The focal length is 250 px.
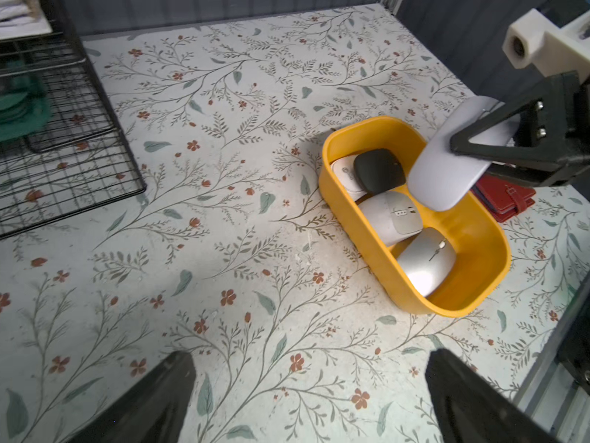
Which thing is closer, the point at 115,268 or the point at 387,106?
the point at 115,268

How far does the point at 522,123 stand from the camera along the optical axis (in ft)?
0.68

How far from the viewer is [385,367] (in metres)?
0.27

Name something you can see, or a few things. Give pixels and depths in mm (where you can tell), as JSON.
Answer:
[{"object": "storage box", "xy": [452, 309], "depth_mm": 254}, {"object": "black mouse", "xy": [378, 171], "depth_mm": 322}, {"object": "white mouse", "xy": [394, 220], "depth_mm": 303}, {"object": "silver mouse", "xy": [426, 261], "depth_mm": 298}, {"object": "cream mouse", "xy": [343, 172]}]

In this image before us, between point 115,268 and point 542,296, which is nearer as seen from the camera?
point 115,268

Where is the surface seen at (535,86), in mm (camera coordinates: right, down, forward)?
(186, -97, 182)

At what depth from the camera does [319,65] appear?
478 mm

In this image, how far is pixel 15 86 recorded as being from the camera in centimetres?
19.6

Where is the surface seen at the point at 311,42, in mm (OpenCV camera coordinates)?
(34, -343, 505)

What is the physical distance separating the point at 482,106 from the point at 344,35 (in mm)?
431

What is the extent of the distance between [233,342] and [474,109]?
0.31m

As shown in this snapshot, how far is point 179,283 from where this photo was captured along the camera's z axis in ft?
0.88

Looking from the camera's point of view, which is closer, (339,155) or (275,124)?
(339,155)

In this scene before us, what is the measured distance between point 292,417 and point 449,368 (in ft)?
0.69

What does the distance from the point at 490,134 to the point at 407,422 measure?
0.894 feet

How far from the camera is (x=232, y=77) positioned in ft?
1.37

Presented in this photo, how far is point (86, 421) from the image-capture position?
0.697 feet

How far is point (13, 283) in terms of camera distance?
245 mm
